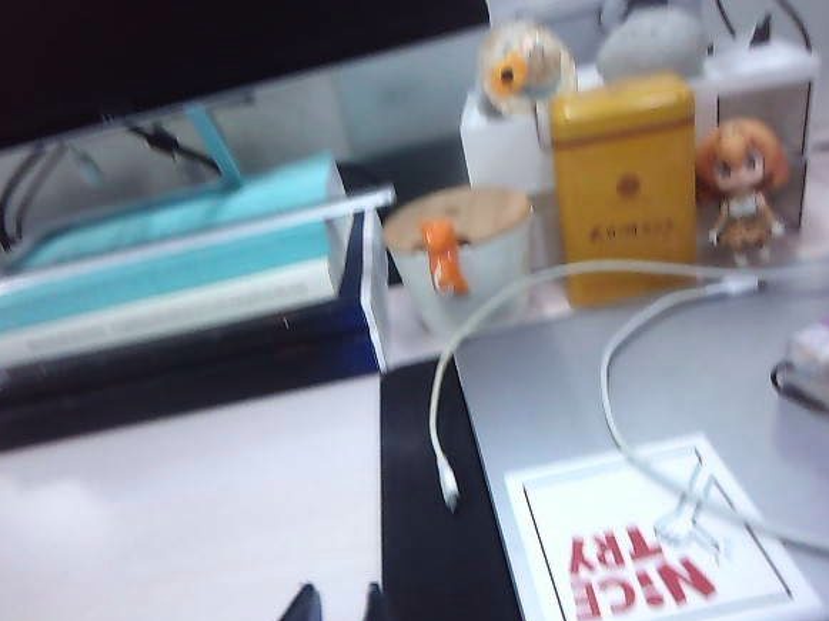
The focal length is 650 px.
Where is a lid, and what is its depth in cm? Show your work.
Position in the image: (480, 213)
Edges: (385, 225), (529, 205)
Size in the image = sqrt((529 - 385)**2 + (225 - 205)**2) = 145 px
True size ~ 10.1 cm
Depth = focal length * true size / size in the image = 650 * 10.1 / 145 = 45.3 cm
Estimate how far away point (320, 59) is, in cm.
45.8
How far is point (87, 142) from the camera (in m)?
0.593
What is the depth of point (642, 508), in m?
0.272
